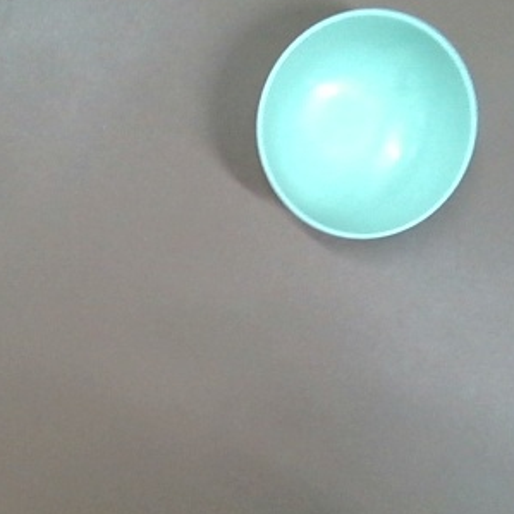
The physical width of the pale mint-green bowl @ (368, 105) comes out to 0.137 metres.
